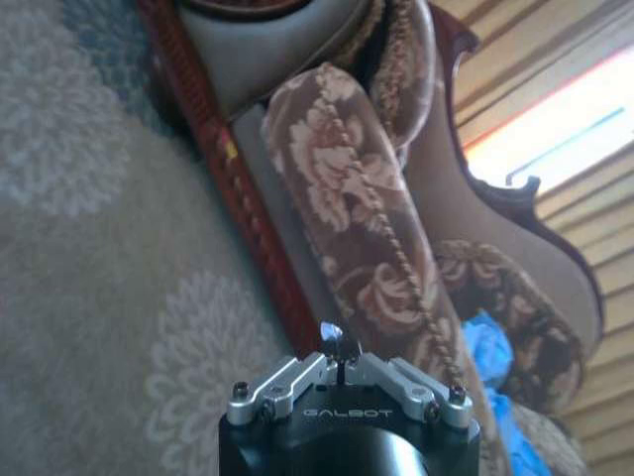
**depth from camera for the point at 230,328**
Roughly 773 mm.

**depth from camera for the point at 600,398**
Roughly 2365 mm.

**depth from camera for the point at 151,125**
Roughly 758 mm.

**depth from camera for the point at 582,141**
Roughly 1910 mm.

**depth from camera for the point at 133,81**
Roughly 748 mm.

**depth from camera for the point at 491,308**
Roughly 1291 mm.

